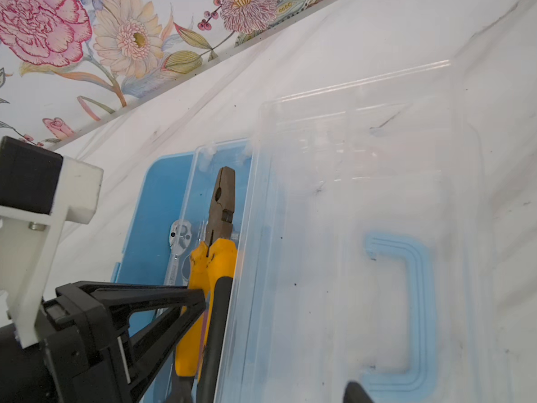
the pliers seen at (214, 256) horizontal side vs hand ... Left.
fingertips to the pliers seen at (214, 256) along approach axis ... 12.7 cm.
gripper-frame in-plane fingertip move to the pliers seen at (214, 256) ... 3.4 cm left, 2.8 cm down.
